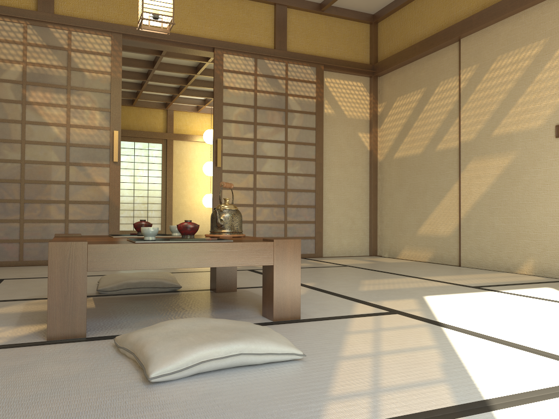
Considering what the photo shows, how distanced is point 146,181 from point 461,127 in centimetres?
763

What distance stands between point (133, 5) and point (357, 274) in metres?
3.50

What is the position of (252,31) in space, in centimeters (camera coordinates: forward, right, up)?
(543, -30, 200)

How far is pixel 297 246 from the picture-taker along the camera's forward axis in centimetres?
211

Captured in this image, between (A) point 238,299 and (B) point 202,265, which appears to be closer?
(B) point 202,265

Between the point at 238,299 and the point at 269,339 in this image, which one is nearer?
the point at 269,339

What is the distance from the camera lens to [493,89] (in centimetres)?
438

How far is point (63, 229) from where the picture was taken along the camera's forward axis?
4.53 metres

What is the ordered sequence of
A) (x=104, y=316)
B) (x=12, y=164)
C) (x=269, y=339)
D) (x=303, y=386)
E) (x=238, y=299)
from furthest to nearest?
(x=12, y=164) > (x=238, y=299) > (x=104, y=316) > (x=269, y=339) > (x=303, y=386)

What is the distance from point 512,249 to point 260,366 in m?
3.43

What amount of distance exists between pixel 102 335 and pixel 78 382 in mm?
524

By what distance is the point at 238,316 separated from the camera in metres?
2.17

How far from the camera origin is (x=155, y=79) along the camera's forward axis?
869 cm

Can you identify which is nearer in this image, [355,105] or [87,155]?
[87,155]

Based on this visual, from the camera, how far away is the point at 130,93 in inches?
390

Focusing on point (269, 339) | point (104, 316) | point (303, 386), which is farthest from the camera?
point (104, 316)

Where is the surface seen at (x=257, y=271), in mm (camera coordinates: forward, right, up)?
(4053, -181, -519)

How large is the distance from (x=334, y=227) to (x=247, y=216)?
1.16 metres

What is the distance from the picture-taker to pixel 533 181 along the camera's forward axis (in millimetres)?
3990

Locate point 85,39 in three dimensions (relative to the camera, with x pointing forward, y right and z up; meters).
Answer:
(4.64, -1.86, 1.63)

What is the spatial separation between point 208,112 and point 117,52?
652 centimetres

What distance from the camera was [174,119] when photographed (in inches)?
433

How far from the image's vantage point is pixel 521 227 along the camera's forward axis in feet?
13.4
